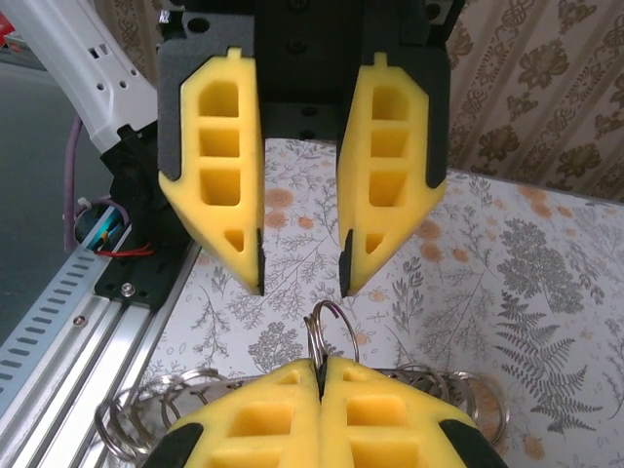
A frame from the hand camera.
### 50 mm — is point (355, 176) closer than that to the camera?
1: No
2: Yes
1

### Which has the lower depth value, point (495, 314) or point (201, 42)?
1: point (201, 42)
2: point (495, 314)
1

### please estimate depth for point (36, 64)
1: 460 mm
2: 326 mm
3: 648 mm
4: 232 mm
3

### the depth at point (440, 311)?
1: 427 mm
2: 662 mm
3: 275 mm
1

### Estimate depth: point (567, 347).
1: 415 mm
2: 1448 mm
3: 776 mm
1

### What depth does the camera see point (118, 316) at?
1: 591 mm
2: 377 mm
2

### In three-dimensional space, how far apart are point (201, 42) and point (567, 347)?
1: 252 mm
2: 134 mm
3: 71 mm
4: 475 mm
4

